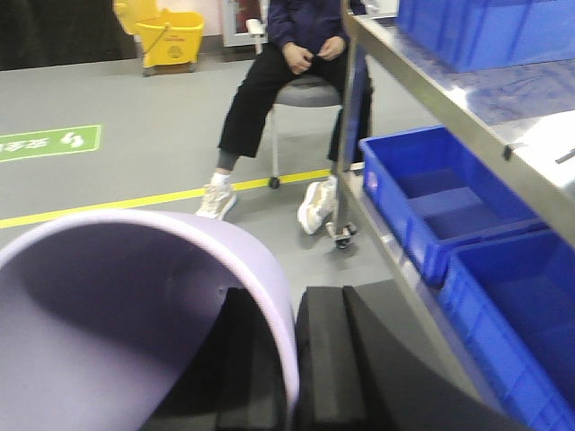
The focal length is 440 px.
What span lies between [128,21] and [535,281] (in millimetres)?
2783

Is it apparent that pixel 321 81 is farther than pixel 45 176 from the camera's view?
No

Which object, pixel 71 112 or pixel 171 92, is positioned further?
pixel 171 92

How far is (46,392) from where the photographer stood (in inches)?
4.83

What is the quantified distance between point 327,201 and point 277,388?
5.684 feet

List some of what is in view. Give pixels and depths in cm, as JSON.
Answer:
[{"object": "large blue bin", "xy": [517, 301], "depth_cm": 107.1}, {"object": "lilac cup", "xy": [109, 297], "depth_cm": 15.0}]

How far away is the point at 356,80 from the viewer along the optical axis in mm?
1286

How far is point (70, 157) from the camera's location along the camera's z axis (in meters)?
2.314

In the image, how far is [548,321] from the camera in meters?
1.026

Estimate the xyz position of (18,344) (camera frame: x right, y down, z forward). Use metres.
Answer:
(-0.071, 0.038, 0.119)

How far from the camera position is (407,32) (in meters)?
1.109

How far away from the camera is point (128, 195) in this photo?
81.24 inches

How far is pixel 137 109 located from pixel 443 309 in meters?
2.251

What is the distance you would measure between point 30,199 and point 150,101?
1.044 m

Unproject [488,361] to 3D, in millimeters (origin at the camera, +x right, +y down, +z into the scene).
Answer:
(412, 329, 911)

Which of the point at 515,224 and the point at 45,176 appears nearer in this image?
the point at 515,224

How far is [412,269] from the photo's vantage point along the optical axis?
1.147 metres

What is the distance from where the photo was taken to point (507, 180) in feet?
2.202
